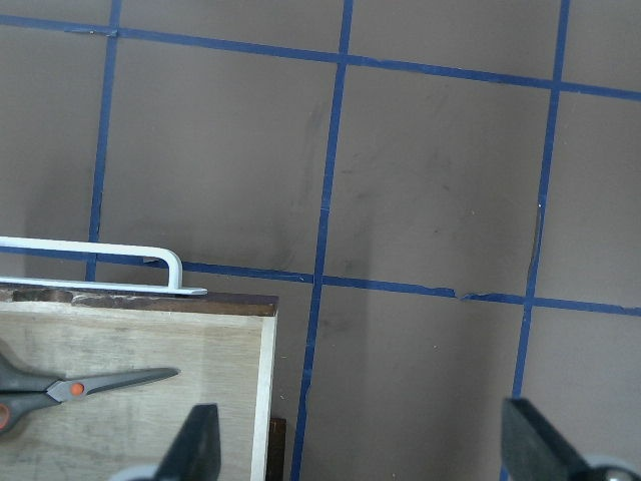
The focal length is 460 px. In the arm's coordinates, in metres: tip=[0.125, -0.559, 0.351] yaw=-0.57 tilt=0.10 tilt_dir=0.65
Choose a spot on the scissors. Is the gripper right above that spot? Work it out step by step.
Scissors: pixel (25, 391)
Going straight down, the gripper lands at: (324, 293)
Error right in the picture: about -0.239 m
Error up in the picture: about -0.055 m
Picture right, in the arm's axes = (cos(yaw), sin(yaw)) = (cos(-0.57), sin(-0.57)) = (0.842, -0.540)
Picture up, in the arm's axes = (-sin(yaw), cos(yaw)) = (0.540, 0.842)
Move = error right * picture right + error up * picture up = -0.239 * (0.842, -0.540) + (-0.055) * (0.540, 0.842) = (-0.231, 0.083) m
New position = tip + move = (0.125, -0.559) + (-0.231, 0.083) = (-0.106, -0.476) m
Distance to move = sqrt((-0.231)^2 + 0.083^2) = 0.245 m
Lined up (within 0.02 m)? 0.245 >= 0.02, so no
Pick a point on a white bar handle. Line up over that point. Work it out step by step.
White bar handle: pixel (123, 248)
Going straight down, the gripper lands at: (324, 293)
Error right in the picture: about -0.152 m
Error up in the picture: about 0.056 m
Picture right, in the arm's axes = (cos(yaw), sin(yaw)) = (cos(-0.57), sin(-0.57)) = (0.842, -0.540)
Picture up, in the arm's axes = (-sin(yaw), cos(yaw)) = (0.540, 0.842)
Move = error right * picture right + error up * picture up = -0.152 * (0.842, -0.540) + 0.056 * (0.540, 0.842) = (-0.098, 0.129) m
New position = tip + move = (0.125, -0.559) + (-0.098, 0.129) = (0.027, -0.430) m
Distance to move = sqrt((-0.098)^2 + 0.129^2) = 0.162 m
Lined up before moving (within 0.02 m)? 0.162 >= 0.02, so no
